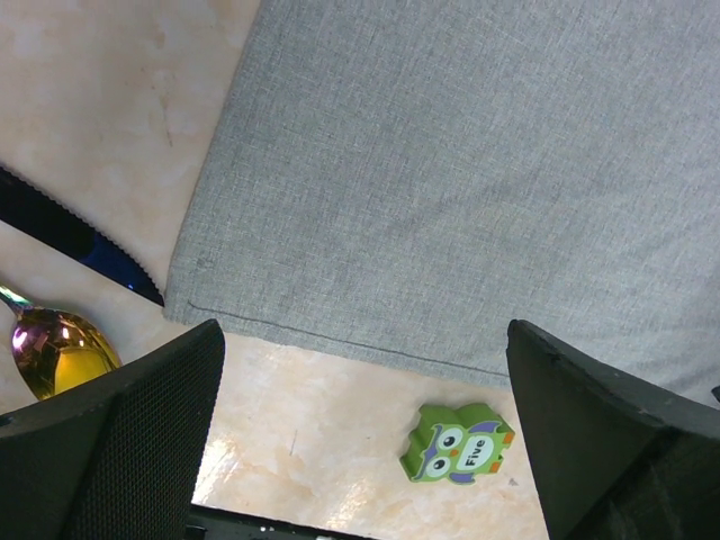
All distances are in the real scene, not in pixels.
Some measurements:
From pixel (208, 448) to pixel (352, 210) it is sixteen centimetres.
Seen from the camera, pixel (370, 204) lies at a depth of twenty-five centimetres.
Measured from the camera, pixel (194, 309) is twenty-four centimetres away.
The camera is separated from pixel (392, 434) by thirty-two centimetres.
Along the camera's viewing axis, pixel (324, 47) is twenty-one centimetres out.
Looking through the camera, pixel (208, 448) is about twenty-eight centimetres away.
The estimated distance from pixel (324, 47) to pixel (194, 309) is fourteen centimetres.
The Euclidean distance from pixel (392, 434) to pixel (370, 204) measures sixteen centimetres.
